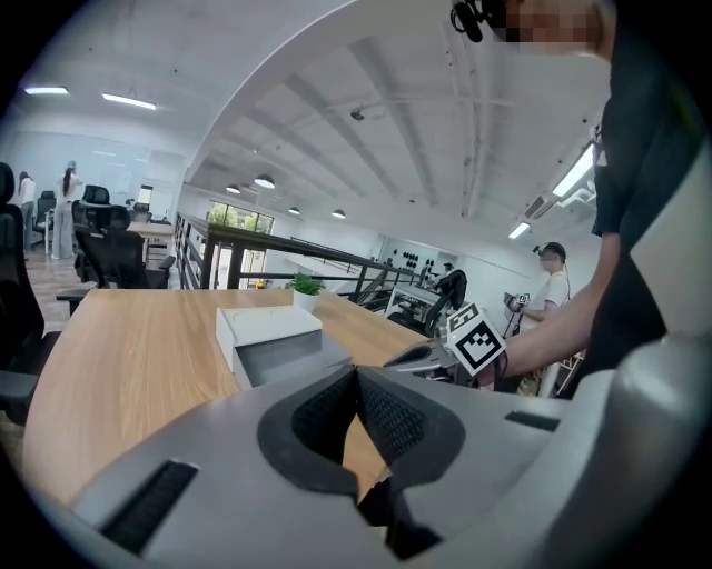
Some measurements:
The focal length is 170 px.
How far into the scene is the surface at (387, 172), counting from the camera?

Looks like 415.3cm.

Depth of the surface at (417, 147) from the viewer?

About 283.0cm from the camera.

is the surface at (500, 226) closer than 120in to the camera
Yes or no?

No

